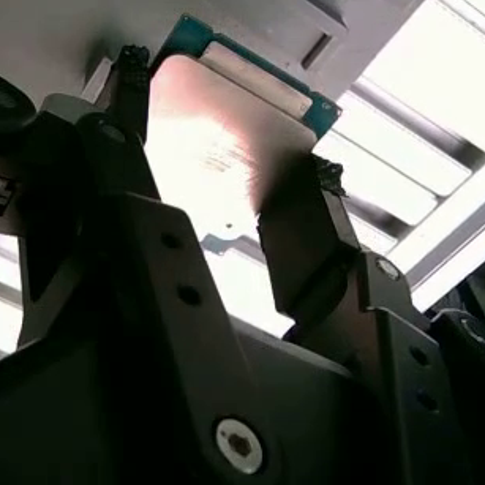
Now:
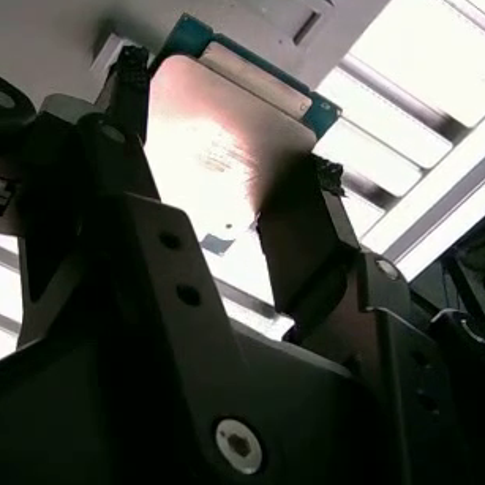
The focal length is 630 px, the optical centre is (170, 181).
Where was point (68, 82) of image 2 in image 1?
hidden
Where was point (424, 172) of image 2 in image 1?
[440, 200]
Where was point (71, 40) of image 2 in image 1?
[61, 59]
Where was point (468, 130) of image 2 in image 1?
out of view
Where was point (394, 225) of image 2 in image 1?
[407, 254]
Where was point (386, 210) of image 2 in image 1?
[399, 239]
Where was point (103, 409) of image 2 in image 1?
on the gripper
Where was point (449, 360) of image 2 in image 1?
on the gripper
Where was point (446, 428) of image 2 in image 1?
on the gripper
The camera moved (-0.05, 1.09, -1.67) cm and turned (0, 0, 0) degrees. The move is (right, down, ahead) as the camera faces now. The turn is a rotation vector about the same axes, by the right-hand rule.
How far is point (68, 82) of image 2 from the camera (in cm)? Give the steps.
Same point in image 1: hidden, so can't triangulate
Depth by eye ≈ 23.4 cm
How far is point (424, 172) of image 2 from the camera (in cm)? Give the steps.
Same point in image 1: (440, 200)
Lens distortion: small
Without the rotation = (440, 200) rotated by (0, 0, 0) degrees = (440, 200)
Shift in y = 200 − 172 = 28 px
Pixels from centre = 200 − 181 = 19 px
Depth = (focal length × move down − pixels from centre × move ahead) ÷ shift = (630 × 1.09 − 19 × (-1.67)) ÷ 28 = (686.7 − (-31.73)) ÷ 28 = 718.43 ÷ 28 = 25.7 cm
